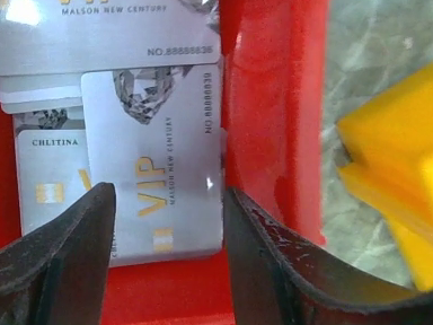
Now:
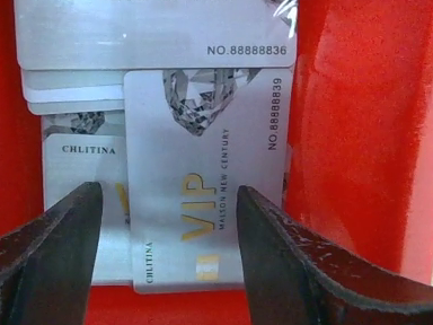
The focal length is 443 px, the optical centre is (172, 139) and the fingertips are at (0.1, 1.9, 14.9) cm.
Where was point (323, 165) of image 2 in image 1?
[246, 142]
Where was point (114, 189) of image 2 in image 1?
[78, 174]
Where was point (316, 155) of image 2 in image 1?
[240, 134]
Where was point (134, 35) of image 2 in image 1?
[87, 43]
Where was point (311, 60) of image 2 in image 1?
[232, 56]
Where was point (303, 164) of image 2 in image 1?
[233, 143]
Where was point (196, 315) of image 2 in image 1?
[157, 282]
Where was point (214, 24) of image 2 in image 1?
[152, 31]
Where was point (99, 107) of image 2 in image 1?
[61, 105]
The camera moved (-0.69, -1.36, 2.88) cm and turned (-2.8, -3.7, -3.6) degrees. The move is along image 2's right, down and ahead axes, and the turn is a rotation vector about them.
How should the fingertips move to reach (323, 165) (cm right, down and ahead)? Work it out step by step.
Same point in image 1: (246, 142)
Lens distortion: small
Without the rotation = (246, 142) rotated by (2.8, 3.7, 3.6) degrees = (276, 126)
Shift in x = 276 - 323 = -47 px
Pixels from centre = 276 - 172 = 104 px
Depth = (focal length * move right - pixels from centre * move ahead) / shift = (443 * (-0.69) - 104 * 2.88) / (-47) = (-305.67 - 299.52) / (-47) = -605.19 / (-47) = 12.9 cm
Right of the camera = (x - centre x) * depth / focal length = (323 - 172) * 12.9 / 443 = 4.4 cm
Down from the camera = (y - centre y) * depth / focal length = (165 - 139) * 12.9 / 443 = 0.8 cm
Offset = (right, down, depth) - fingertips = (4.4, 0.8, 12.9) - (0.1, 1.9, 14.9) = (4.3, -1.1, -2.0) cm
Would the fingertips close on that exact spot? no
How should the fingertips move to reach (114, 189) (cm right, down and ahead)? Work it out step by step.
Same point in image 1: (78, 174)
Lens distortion: small
Without the rotation = (78, 174) rotated by (2.8, 3.7, 3.6) degrees = (106, 147)
Shift in y = 147 - 189 = -42 px
Pixels from centre = 147 - 139 = 8 px
Depth = (focal length * move down - pixels from centre * move ahead) / shift = (443 * (-1.36) - 8 * 2.88) / (-42) = (-602.48 - 23.04) / (-42) = -625.52 / (-42) = 14.9 cm
Right of the camera = (x - centre x) * depth / focal length = (114 - 172) * 14.9 / 443 = -2.0 cm
Down from the camera = (y - centre y) * depth / focal length = (189 - 139) * 14.9 / 443 = 1.7 cm
Offset = (right, down, depth) - fingertips = (-2.0, 1.7, 14.9) - (0.1, 1.9, 14.9) = (-2.1, -0.2, 0.0) cm
Would the fingertips close on that exact spot? maybe
